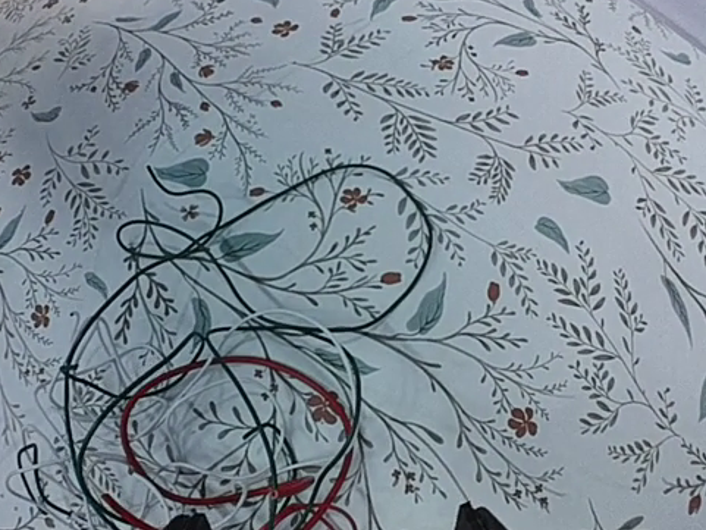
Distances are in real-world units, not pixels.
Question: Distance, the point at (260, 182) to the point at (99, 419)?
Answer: 14.8 centimetres

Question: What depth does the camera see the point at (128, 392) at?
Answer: 22.0 centimetres

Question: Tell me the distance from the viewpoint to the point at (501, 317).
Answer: 23.1 centimetres

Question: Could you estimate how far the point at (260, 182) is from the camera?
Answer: 26.2 centimetres

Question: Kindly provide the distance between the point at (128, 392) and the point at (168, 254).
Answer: 7.4 centimetres

